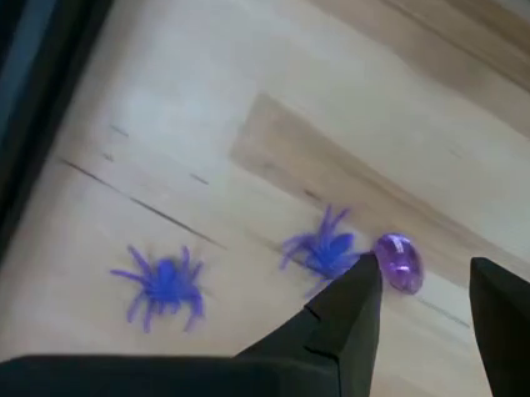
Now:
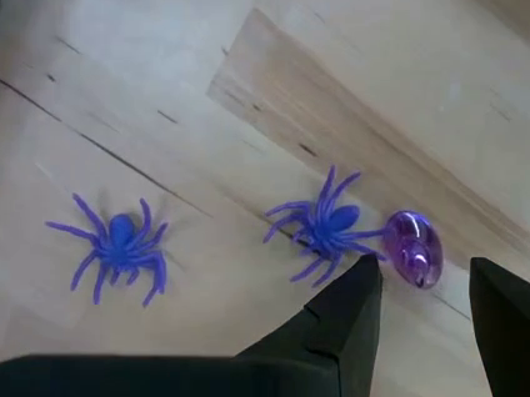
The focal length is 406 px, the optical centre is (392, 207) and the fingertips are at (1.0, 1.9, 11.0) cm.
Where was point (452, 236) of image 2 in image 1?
[428, 250]
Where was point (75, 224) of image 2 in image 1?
[129, 269]
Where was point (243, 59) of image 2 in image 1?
[254, 129]
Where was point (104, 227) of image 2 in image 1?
[151, 270]
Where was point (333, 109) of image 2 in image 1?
[328, 161]
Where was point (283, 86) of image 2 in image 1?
[287, 147]
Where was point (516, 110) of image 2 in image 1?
[465, 149]
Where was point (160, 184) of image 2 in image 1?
[196, 232]
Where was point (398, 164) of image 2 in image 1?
[380, 198]
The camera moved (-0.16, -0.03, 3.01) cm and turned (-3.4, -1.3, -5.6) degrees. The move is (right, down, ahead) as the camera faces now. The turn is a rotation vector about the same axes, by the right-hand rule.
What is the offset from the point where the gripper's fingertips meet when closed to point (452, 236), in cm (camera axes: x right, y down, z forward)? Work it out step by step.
Same point in image 1: (428, 250)
Lens distortion: small
Without the rotation = (428, 250) rotated by (3.4, 1.3, 5.6) degrees = (434, 230)
Disparity in x = 434 - 452 = -18 px
Pixels from centre = 434 - 392 = 42 px
Depth = (focal length · move right - pixels from centre · move ahead) / disparity = (406 · (-0.16) - 42 · 3.01) / (-18) = (-64.96 - 126.42) / (-18) = -191.38 / (-18) = 10.6 cm
Right of the camera = (x - centre x) · depth / focal length = (452 - 392) · 10.6 / 406 = 1.6 cm
Down from the camera = (y - centre y) · depth / focal length = (236 - 207) · 10.6 / 406 = 0.8 cm
Offset = (right, down, depth) - fingertips = (1.6, 0.8, 10.6) - (1.0, 1.9, 11.0) = (0.6, -1.1, -0.4) cm
Is that point where the fingertips would close? maybe
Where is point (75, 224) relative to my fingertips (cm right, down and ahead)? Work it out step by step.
Same point in image 1: (129, 269)
Lens distortion: small
Without the rotation = (129, 269) rotated by (3.4, 1.3, 5.6) degrees = (140, 219)
Disparity in x = 140 - 75 = 65 px
Pixels from centre = 140 - 392 = -252 px
Depth = (focal length · move right - pixels from centre · move ahead) / disparity = (406 · (-0.16) - (-252) · 3.01) / 65 = (-64.96 - (-758.52)) / 65 = 693.56 / 65 = 10.7 cm
Right of the camera ≈ -8.5 cm
Down from the camera ≈ 0.4 cm
Offset = (right, down, depth) - fingertips = (-8.5, 0.4, 10.7) - (1.0, 1.9, 11.0) = (-9.5, -1.5, -0.3) cm
Is that point where the fingertips would close? no
